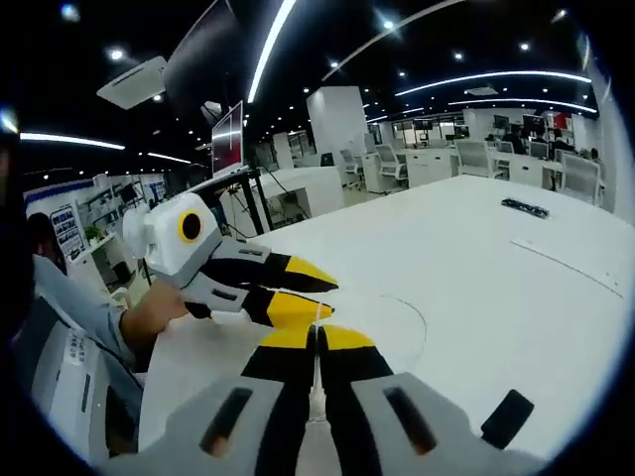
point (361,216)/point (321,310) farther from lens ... point (361,216)
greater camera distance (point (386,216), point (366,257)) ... point (386,216)
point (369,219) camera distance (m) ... 0.52
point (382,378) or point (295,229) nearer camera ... point (382,378)
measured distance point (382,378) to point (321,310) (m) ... 0.10
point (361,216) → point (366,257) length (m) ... 0.22
